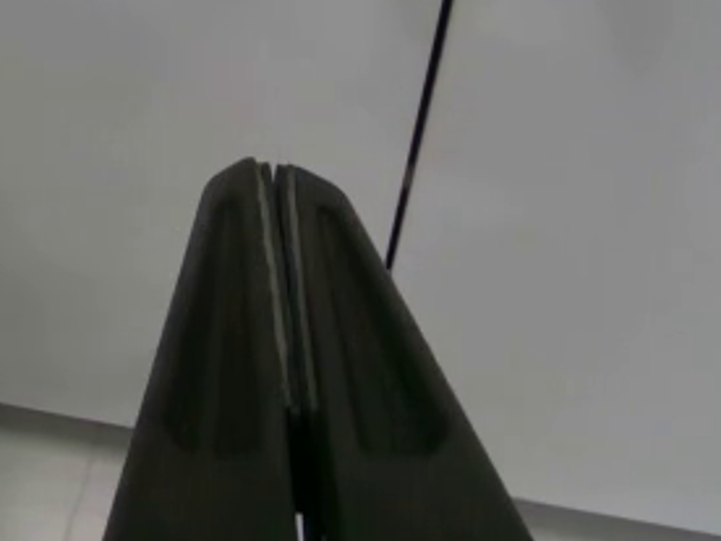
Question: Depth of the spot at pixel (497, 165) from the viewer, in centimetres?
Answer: 35.8 cm

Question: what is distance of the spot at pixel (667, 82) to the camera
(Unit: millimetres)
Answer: 318 mm

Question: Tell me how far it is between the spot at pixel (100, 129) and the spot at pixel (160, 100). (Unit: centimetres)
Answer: 3.6 cm

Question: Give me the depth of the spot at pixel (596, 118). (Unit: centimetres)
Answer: 33.4 cm

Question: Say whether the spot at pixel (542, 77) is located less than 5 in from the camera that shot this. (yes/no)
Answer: no

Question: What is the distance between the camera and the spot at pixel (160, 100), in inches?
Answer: 13.3 in

